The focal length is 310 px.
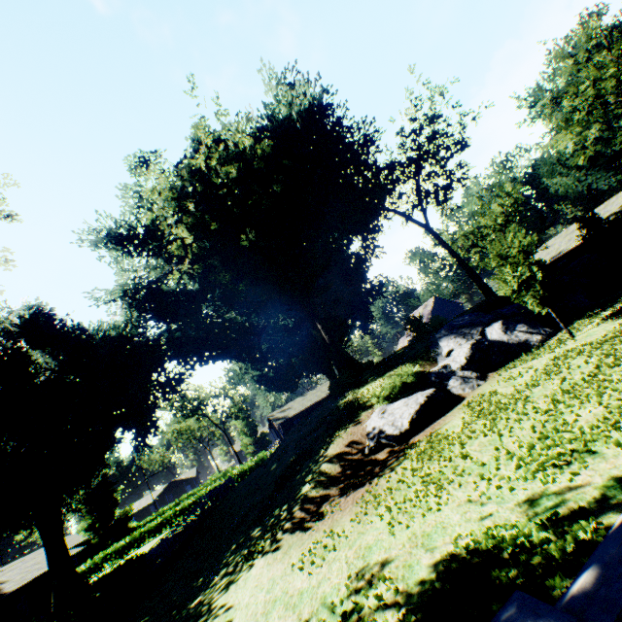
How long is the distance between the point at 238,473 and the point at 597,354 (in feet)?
132

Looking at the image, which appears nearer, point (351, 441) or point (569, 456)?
point (569, 456)

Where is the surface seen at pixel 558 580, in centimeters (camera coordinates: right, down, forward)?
(257, 280, 323)

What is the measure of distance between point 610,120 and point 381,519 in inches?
3532

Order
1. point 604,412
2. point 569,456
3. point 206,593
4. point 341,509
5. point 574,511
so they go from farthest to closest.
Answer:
1. point 206,593
2. point 341,509
3. point 604,412
4. point 569,456
5. point 574,511

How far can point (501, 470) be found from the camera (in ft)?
20.3

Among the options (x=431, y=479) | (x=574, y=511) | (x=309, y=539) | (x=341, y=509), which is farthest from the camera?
(x=341, y=509)

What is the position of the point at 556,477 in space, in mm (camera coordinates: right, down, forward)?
(3930, 2669, 4980)

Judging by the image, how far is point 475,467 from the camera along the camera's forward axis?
688 cm

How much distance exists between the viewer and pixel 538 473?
5.37 meters

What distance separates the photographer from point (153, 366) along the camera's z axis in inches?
1362

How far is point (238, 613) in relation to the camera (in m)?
7.17

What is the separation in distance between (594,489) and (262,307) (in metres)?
25.5

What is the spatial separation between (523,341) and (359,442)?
9.52 meters

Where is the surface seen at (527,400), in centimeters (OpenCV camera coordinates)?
(610, 254, 877)

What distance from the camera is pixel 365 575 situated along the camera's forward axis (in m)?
5.44

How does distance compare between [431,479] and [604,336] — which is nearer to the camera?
[431,479]

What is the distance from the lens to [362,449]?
1309 centimetres

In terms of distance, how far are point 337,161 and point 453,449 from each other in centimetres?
2345

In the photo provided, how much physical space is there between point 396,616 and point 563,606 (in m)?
3.02

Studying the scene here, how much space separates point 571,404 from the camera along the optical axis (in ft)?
22.9

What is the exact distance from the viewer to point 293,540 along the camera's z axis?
29.1 feet

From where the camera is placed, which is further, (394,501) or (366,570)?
(394,501)
